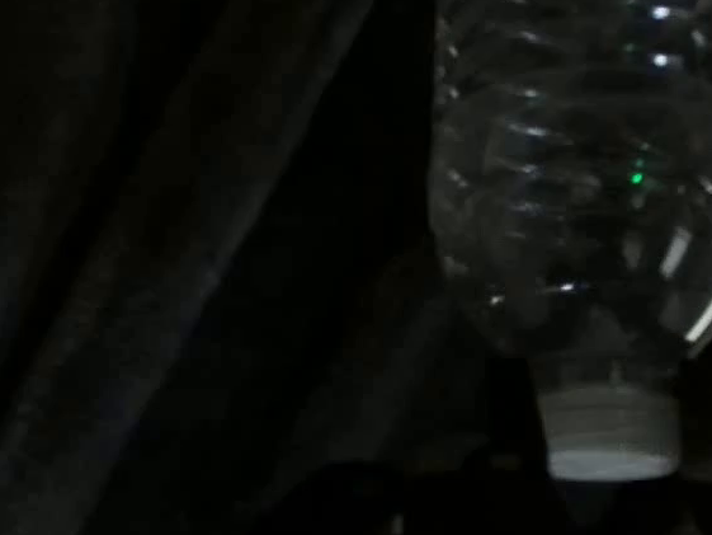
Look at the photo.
From where the camera sits, does the point at column 367, row 491 lie nearer than the point at column 543, row 314? (Y/N) -> Y
What's the z-distance of the round white cap at column 613, row 436 from the camera? -> About 14.6cm
How far is the point at column 453, row 207 from me, looking through this camera? -> About 15.5cm
So is the point at column 664, row 24 further from the camera than 23cm, would you say? (Y/N) -> N
please estimate depth for the point at column 580, row 99 -> About 14.8cm
